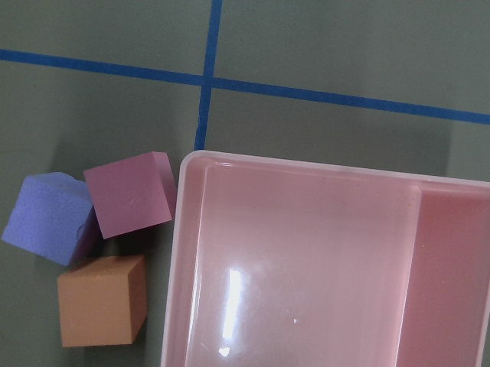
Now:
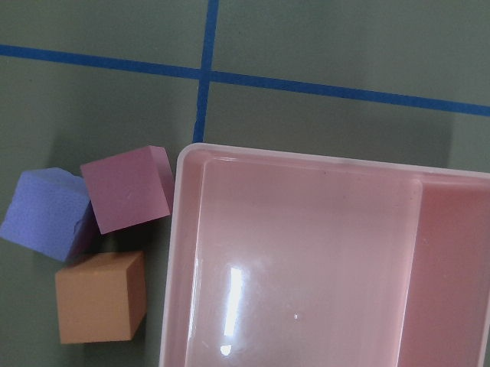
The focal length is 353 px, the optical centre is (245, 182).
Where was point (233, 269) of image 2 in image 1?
[233, 274]
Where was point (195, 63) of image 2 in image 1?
[197, 69]
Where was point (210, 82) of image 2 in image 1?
[212, 89]
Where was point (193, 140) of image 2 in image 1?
[194, 146]
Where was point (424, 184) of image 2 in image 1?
[423, 191]
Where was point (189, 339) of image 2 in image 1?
[189, 342]
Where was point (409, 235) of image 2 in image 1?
[407, 241]
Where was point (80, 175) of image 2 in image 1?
[83, 180]
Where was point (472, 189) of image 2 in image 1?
[470, 197]
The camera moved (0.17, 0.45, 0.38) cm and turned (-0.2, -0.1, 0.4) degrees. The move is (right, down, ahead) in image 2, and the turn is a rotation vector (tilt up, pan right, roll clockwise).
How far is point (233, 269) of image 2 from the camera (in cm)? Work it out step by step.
Match in image 1: (233, 274)
Lens distortion: small
With the camera's turn undone = (233, 274) rotated by (0.2, 0.1, -0.4) degrees = (234, 273)
Shift in y = 273 − 269 = 4 px, too small to triangulate
Estimated depth ≈ 36.1 cm
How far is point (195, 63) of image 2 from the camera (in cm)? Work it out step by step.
Match in image 1: (197, 69)
Lens distortion: small
With the camera's turn undone = (197, 69) rotated by (0.2, 0.1, -0.4) degrees = (197, 68)
Shift in y = 68 − 63 = 5 px, too small to triangulate
Estimated depth ≈ 34.5 cm
